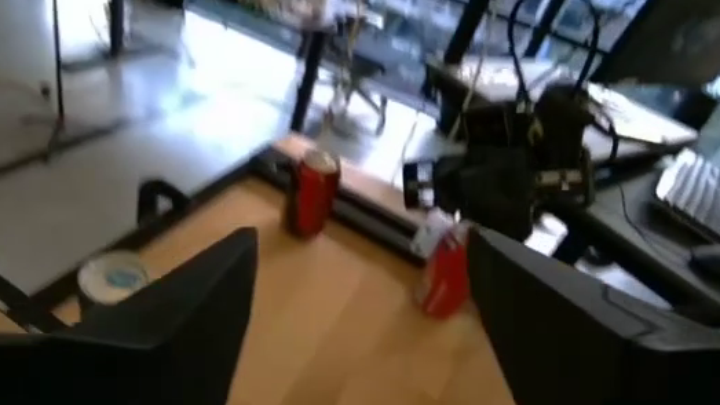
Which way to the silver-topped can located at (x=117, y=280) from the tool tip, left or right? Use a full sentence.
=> In the photo, the silver-topped can located at (x=117, y=280) is found to the left of the gripper.
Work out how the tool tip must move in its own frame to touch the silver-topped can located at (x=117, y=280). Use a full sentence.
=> Using the gripper's own axes, the move from the fingertips to the silver-topped can located at (x=117, y=280) is 168 mm left, 145 mm down and 198 mm forward.
